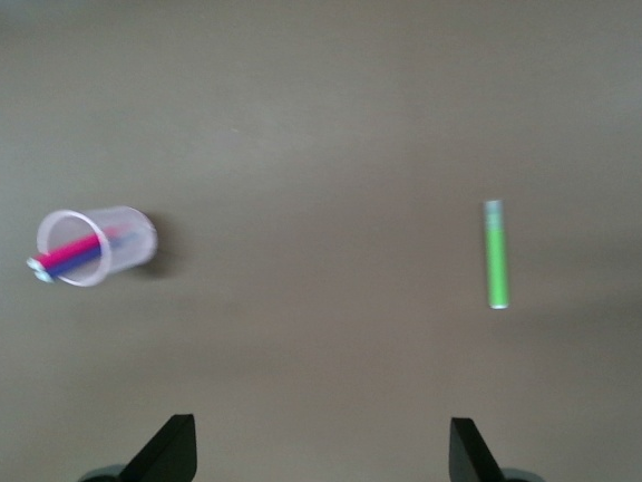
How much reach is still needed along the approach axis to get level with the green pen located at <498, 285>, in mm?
about 365 millimeters

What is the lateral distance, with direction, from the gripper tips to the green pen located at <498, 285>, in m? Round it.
0.19 meters right

